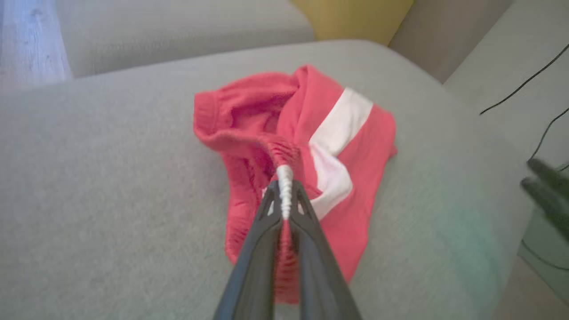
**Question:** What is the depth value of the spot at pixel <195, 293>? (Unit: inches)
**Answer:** Somewhere near 5.7 inches.

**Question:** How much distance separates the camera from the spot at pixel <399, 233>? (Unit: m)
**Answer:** Estimated at 0.213 meters.

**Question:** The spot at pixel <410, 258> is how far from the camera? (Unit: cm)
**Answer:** The depth is 20.3 centimeters.

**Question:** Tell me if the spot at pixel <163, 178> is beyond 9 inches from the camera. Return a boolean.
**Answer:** false

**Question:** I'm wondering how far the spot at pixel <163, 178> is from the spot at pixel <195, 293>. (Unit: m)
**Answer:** Approximately 0.095 meters.

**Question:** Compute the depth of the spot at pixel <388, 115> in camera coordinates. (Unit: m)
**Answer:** Looks like 0.246 meters.

